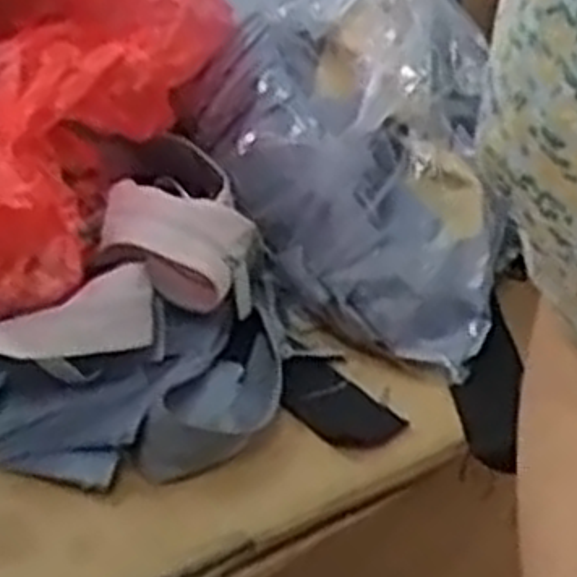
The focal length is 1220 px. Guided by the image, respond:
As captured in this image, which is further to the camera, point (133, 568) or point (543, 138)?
point (133, 568)

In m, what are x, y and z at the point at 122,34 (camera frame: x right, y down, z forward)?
(-0.083, -0.126, 0.626)

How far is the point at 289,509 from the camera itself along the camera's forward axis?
556 mm

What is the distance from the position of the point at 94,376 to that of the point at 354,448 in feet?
0.438

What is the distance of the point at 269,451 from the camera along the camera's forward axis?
0.578 meters

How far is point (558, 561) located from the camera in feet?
1.150

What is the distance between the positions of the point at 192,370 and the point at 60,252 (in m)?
0.087

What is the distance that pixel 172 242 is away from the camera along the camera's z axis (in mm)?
597

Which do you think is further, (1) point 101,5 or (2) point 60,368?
(1) point 101,5

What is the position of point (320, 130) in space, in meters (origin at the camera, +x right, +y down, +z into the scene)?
(0.017, -0.083, 0.653)

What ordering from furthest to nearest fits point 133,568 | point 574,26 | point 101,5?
point 101,5 > point 133,568 > point 574,26

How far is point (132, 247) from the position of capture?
590mm

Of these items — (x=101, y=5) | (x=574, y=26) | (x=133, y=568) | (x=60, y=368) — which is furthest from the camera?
(x=101, y=5)

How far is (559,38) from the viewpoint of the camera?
285 mm

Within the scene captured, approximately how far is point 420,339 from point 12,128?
0.221 m

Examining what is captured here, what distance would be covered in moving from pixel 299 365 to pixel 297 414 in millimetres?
34

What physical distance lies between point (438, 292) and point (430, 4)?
0.139 metres

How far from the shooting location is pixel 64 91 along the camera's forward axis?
593mm

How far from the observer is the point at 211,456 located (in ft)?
1.878

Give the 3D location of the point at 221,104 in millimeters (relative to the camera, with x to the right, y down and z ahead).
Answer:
(-37, -101, 687)

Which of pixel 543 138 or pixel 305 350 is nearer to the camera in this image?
pixel 543 138

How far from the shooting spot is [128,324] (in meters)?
0.595

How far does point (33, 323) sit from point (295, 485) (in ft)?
0.470
